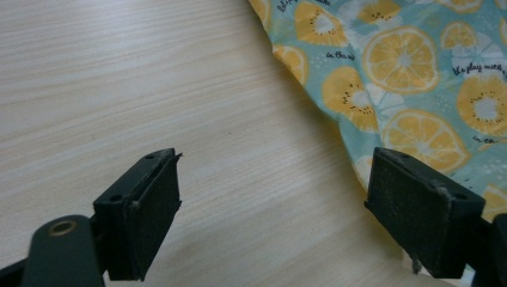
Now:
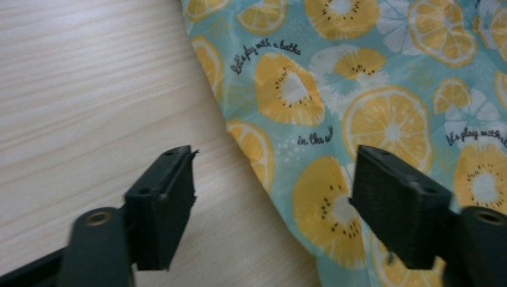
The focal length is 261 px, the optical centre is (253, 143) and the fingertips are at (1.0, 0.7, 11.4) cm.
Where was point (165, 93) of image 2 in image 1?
[225, 36]
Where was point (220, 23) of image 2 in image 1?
out of view
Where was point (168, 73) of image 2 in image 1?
[226, 23]
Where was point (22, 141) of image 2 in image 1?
[125, 58]
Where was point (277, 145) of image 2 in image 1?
[311, 57]
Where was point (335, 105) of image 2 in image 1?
[357, 43]
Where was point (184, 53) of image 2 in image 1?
[238, 11]
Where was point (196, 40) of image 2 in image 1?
out of view
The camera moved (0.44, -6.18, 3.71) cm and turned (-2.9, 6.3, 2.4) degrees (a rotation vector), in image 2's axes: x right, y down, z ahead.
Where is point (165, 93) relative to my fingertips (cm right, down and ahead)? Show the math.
Same point in image 1: (225, 36)
Lens distortion: small
Without the rotation = (225, 36) rotated by (2.9, -6.3, -2.4) degrees = (190, 20)
Disparity in y = 20 - 93 = -73 px
Pixels from centre = 20 - 143 = -123 px
Depth = (focal length × move down - pixels from centre × move ahead) / disparity = (261 × (-6.18) - (-123) × 3.71) / (-73) = (-1612.98 - (-456.33)) / (-73) = -1156.65 / (-73) = 15.8 cm
Right of the camera = (x - centre x) × depth / focal length = (165 - 253) × 15.8 / 261 = -5.3 cm
Down from the camera = (y - centre y) × depth / focal length = (93 - 143) × 15.8 / 261 = -3.0 cm
From the fingertips = (right, down, depth) - fingertips = (-5.3, -3.0, 15.8) - (1.0, 0.7, 11.4) = (-6.3, -3.7, 4.4) cm
If I closed now, would that point be between the fingertips? no
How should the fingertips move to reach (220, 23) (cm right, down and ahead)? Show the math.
Same point in image 1: out of view, so can't triangulate
Depth by eye ≈ 14.4 cm
Right of the camera = (x - centre x) × depth / focal length = (220 - 253) × 14.4 / 261 = -1.8 cm
Down from the camera = (y - centre y) × depth / focal length = (23 - 143) × 14.4 / 261 = -6.6 cm
From the fingertips = (right, down, depth) - fingertips = (-1.8, -6.6, 14.4) - (1.0, 0.7, 11.4) = (-2.8, -7.3, 3.0) cm
If I closed now, would that point be between the fingertips? no
